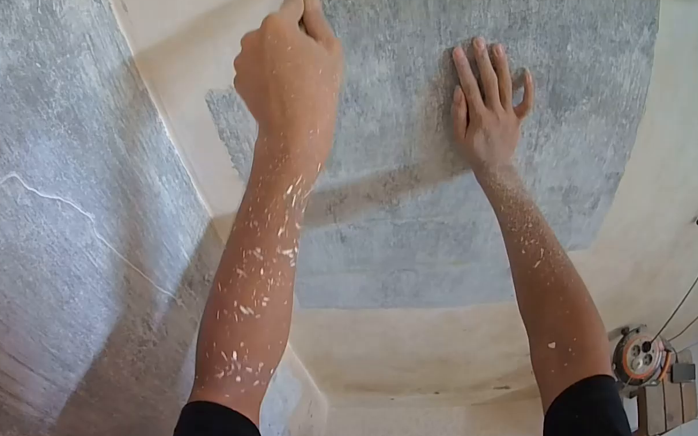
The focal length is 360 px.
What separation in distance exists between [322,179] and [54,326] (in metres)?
0.41

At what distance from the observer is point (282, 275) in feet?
0.89

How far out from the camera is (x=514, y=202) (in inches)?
15.06

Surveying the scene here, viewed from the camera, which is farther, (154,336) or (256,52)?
(154,336)

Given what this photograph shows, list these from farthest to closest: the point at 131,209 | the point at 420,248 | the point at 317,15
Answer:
the point at 420,248
the point at 131,209
the point at 317,15

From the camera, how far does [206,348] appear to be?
10.69 inches

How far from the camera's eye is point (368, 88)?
409 mm

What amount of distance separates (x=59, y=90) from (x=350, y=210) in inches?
17.49

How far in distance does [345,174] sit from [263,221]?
0.900ft

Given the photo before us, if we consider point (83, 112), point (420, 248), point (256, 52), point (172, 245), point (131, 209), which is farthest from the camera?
point (420, 248)

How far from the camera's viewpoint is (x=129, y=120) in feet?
1.25

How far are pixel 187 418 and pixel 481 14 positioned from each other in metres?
0.50

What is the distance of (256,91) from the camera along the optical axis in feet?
0.80

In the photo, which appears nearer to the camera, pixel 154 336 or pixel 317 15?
pixel 317 15

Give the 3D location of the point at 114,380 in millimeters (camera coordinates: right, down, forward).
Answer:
(-286, 215, 343)

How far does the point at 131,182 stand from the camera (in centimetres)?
39.4

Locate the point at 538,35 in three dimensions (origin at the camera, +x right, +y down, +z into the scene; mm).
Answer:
(232, -204, 333)

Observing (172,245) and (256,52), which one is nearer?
(256,52)

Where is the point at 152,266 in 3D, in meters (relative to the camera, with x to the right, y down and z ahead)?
(-0.272, 0.072, 0.438)

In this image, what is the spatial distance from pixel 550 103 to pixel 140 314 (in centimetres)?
61.4

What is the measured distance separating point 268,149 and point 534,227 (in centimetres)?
29.3

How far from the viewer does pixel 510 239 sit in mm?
379

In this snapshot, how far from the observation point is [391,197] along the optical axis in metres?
0.54
